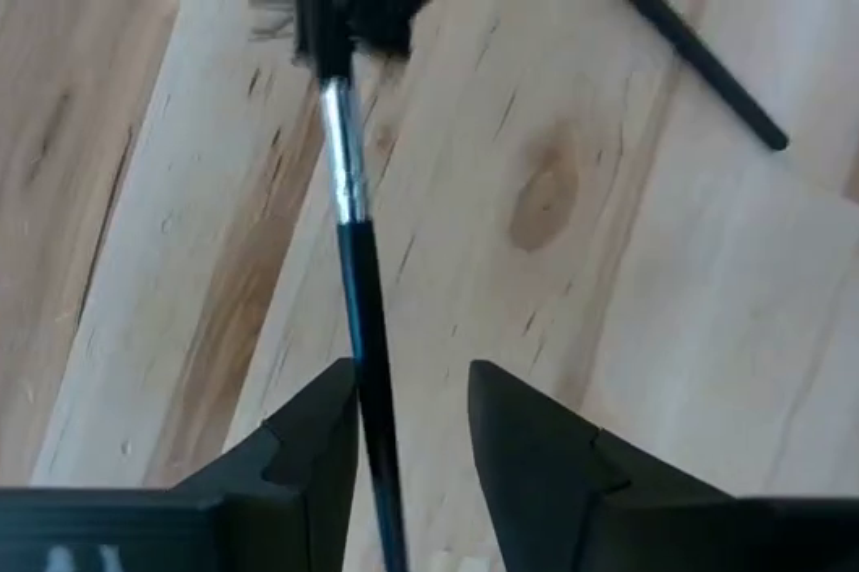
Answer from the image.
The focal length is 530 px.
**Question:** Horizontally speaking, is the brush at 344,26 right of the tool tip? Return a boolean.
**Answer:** False

